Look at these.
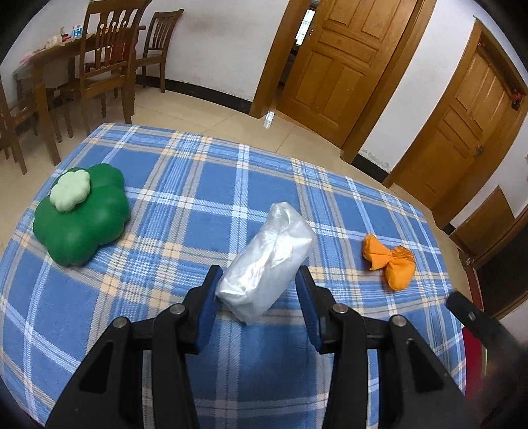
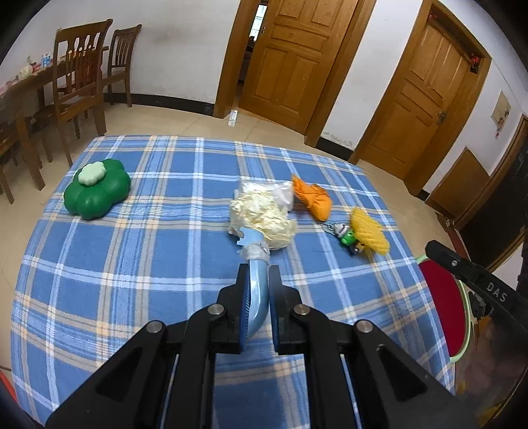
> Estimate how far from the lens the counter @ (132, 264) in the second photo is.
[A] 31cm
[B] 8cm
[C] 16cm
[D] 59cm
C
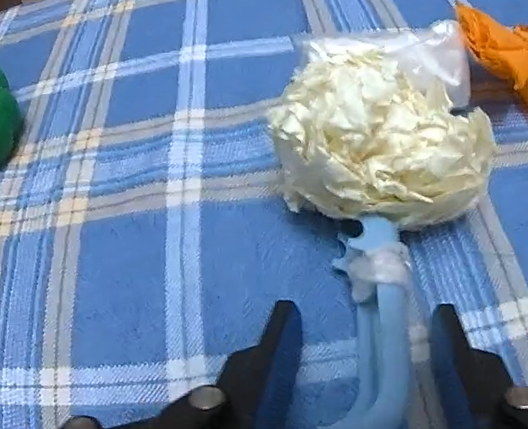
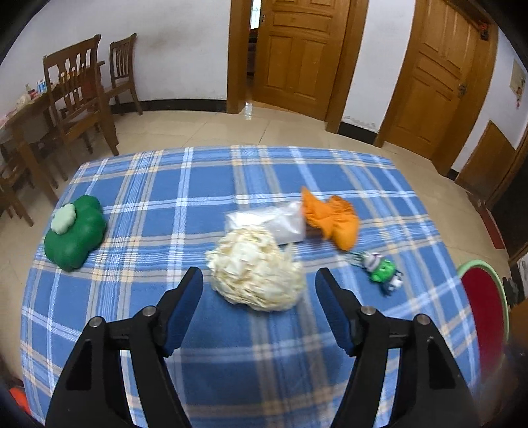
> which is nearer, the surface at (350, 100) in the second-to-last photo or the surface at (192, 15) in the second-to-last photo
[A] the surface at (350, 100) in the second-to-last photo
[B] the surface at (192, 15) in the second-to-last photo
A
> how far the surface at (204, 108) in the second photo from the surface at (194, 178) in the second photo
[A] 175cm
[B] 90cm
A
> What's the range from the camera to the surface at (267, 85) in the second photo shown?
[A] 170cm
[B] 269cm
A
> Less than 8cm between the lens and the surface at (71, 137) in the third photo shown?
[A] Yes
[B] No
B
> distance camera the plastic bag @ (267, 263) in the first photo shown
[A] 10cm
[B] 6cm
A
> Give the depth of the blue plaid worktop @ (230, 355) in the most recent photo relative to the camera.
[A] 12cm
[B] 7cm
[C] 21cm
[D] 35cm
A
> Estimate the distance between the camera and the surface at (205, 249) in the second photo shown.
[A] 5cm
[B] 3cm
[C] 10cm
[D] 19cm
D
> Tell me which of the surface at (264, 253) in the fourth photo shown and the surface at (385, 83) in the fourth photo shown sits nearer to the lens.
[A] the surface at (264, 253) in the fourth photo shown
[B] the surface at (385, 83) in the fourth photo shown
A
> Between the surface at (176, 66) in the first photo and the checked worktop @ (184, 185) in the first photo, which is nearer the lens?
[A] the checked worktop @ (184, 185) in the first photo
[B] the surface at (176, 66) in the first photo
A
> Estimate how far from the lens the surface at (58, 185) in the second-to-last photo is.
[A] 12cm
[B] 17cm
B
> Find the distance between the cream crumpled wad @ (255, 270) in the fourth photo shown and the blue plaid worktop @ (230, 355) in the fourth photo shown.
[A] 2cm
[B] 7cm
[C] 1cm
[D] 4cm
B
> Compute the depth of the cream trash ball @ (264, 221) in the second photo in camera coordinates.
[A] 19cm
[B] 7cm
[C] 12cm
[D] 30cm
A
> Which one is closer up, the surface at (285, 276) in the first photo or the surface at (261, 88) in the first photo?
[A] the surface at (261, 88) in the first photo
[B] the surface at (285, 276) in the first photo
B
